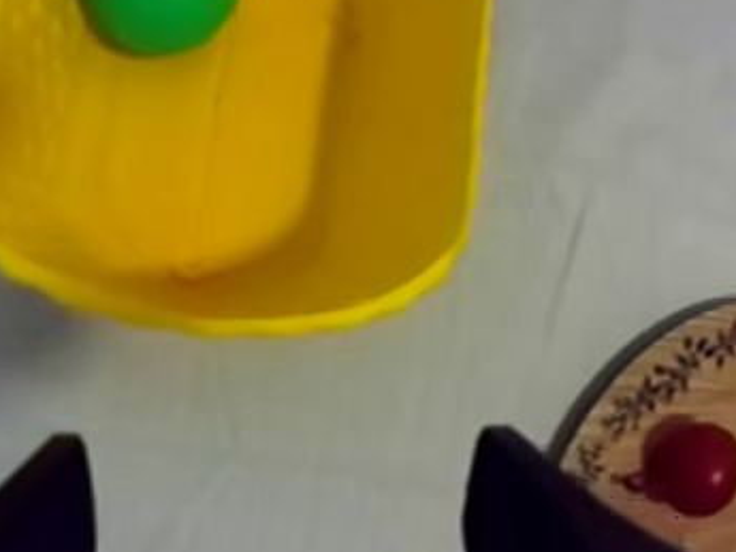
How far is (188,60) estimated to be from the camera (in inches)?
15.15

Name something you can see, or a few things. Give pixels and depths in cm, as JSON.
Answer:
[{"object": "basket", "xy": [406, 180], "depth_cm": 34.8}]

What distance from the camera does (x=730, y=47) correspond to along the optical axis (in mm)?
469

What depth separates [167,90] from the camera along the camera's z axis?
0.381 meters

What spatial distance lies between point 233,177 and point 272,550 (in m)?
0.181

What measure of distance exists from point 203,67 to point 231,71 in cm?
1.4

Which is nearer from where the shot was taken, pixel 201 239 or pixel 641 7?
pixel 201 239

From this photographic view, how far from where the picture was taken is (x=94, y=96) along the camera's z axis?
0.369m

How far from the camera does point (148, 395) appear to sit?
37.8cm

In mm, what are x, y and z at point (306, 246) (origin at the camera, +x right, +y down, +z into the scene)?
(-29, -14, 387)

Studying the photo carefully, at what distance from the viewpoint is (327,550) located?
38.9cm

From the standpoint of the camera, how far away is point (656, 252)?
443 mm

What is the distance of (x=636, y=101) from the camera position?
0.449m

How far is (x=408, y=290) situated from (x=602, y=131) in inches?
8.38

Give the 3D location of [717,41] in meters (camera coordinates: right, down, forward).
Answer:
(0.220, -0.146, 0.467)

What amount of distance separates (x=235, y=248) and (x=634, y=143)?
23.1cm

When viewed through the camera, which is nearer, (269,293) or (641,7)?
(269,293)

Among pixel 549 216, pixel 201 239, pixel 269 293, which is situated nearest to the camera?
pixel 269 293
